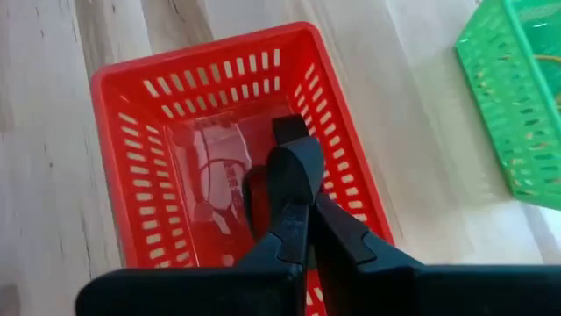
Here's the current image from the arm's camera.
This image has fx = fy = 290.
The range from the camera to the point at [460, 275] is 0.03 meters.
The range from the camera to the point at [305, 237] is 0.07 meters.
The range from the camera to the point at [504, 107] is 0.18 meters.
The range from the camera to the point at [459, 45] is 0.21 meters.
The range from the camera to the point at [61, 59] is 0.19 meters.
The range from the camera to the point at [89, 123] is 0.18 meters.
